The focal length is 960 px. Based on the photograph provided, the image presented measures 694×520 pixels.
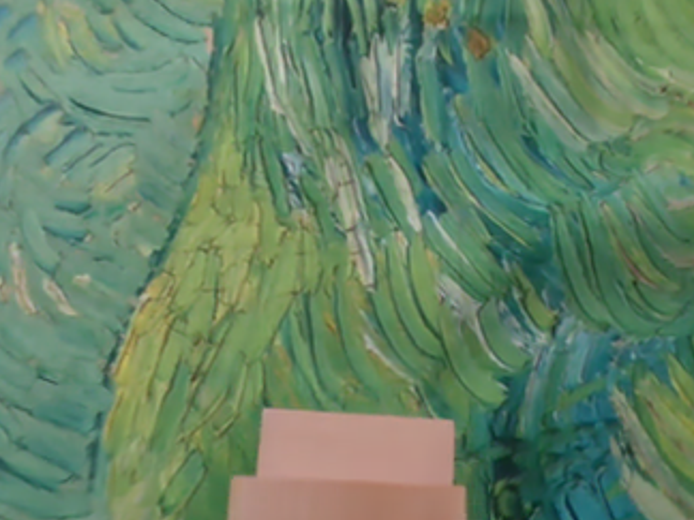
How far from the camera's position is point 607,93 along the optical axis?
1.310 feet

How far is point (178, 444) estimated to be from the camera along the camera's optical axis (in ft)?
1.151

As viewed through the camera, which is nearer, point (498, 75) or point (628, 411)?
point (628, 411)

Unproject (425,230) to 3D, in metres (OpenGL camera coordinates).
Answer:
(0.031, 0.012, -0.378)

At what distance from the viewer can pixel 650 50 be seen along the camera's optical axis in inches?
15.97

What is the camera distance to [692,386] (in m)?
0.369

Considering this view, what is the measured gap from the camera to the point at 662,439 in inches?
14.27

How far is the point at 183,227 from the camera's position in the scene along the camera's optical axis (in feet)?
1.224

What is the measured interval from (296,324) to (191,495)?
0.073 m

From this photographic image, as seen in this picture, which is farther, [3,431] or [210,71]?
[210,71]

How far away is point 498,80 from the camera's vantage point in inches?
15.68

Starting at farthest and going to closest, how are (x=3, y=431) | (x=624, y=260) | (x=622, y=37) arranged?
(x=622, y=37)
(x=624, y=260)
(x=3, y=431)

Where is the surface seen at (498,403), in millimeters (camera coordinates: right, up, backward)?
(57, -54, -362)

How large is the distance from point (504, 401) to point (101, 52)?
0.689 feet

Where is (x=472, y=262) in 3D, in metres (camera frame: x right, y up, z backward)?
(0.049, -0.001, -0.374)

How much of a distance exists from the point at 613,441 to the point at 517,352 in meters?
0.049

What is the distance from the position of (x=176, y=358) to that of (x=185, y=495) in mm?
50

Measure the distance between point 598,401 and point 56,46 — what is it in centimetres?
25.4

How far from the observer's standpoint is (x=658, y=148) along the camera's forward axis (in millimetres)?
394

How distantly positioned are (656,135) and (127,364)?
0.752ft

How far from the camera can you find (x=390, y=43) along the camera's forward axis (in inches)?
15.73

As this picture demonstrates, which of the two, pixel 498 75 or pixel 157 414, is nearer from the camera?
pixel 157 414

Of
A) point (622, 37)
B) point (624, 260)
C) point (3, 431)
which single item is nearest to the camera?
point (3, 431)
